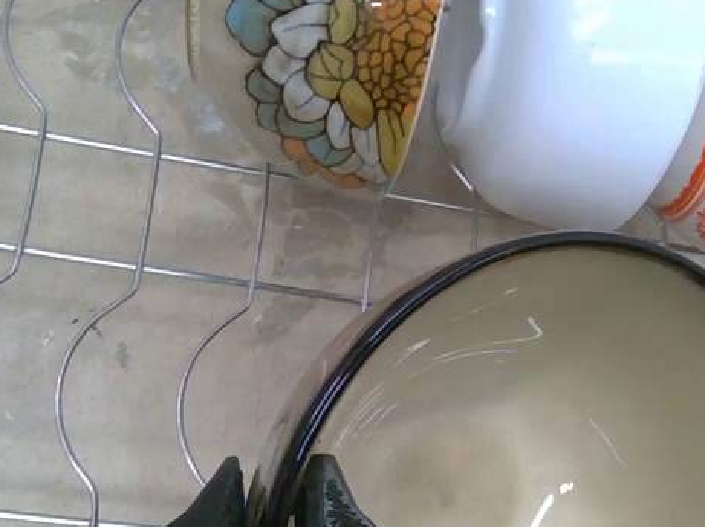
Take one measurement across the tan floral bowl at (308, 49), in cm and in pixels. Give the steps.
Real size ≈ 5.9 cm
Opposite edges: (201, 87), (424, 87)
Apparent size = 424 - 201 = 223 px
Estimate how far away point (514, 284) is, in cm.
14.7
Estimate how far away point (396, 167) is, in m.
0.18
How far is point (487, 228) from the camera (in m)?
0.29
